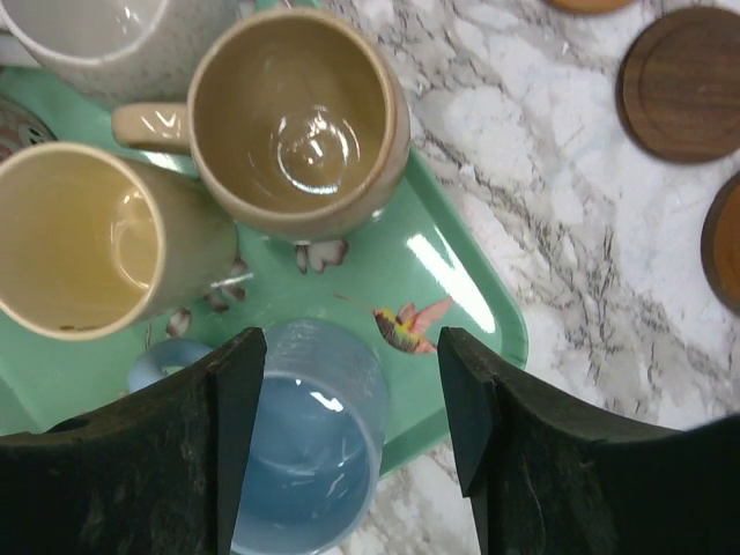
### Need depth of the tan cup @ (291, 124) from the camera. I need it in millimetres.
252 millimetres.

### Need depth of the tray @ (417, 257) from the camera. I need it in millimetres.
277 millimetres.

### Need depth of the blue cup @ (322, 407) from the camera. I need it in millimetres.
286 millimetres.

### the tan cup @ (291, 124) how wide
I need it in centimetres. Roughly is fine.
9 centimetres.

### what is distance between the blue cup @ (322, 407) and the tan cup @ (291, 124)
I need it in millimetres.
170 millimetres.

